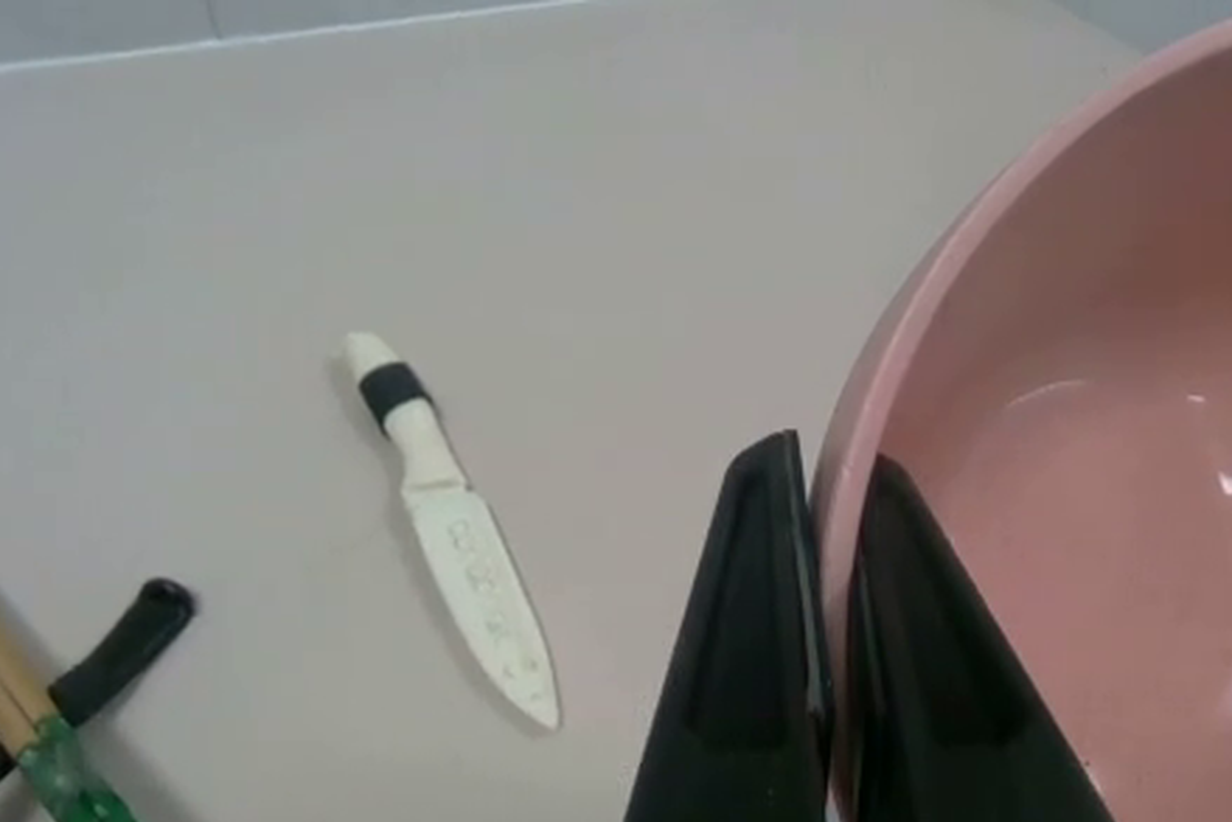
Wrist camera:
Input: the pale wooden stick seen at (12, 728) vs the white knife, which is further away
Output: Probably the white knife.
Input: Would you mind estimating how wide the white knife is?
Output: 2.6 cm or so.
